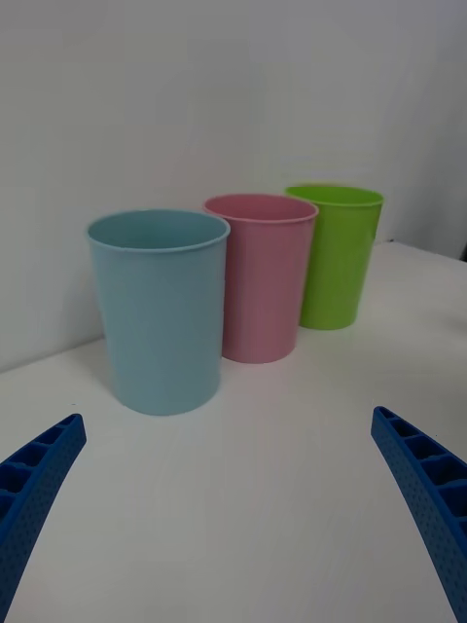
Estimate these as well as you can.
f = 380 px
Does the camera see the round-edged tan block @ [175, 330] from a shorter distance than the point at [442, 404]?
not in the image
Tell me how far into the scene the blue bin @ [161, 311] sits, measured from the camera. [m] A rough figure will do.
0.41 metres
